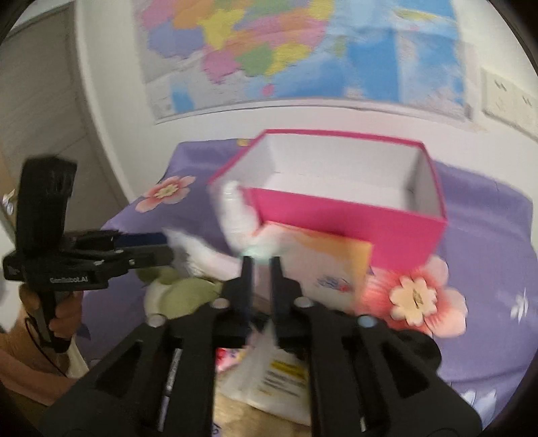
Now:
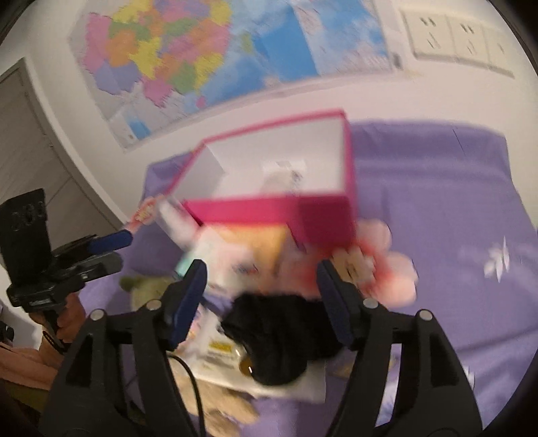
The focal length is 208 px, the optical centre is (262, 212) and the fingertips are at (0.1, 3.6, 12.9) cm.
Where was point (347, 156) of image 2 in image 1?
[435, 185]
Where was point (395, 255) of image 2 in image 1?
[452, 290]
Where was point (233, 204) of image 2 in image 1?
[311, 204]
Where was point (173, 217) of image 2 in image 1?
[234, 205]
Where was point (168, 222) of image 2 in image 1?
[226, 209]
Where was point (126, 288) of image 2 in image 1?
[146, 281]
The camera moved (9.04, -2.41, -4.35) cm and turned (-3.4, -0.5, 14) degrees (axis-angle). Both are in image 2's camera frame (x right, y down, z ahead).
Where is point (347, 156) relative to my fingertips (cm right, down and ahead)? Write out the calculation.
Match in image 1: (435, 185)
Lens distortion: too large to triangulate
Depth by eye ≈ 20.9 cm
Right of the camera ≈ 9.4 cm
Down from the camera ≈ -6.2 cm
From the fingertips = (right, down, depth) - fingertips = (9.4, -6.2, 20.9) - (0.1, 3.6, 12.9) = (9.3, -9.8, 8.0) cm
Between the fingers? no
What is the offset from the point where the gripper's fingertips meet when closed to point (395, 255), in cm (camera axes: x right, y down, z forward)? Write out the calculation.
Match in image 1: (452, 290)
Lens distortion: too large to triangulate
Depth by eye ≈ 20.1 cm
Right of the camera ≈ 15.4 cm
Down from the camera ≈ 5.1 cm
From the fingertips = (right, down, depth) - fingertips = (15.4, 5.1, 20.1) - (0.1, 3.6, 12.9) = (15.3, 1.5, 7.2) cm
Between the fingers? no
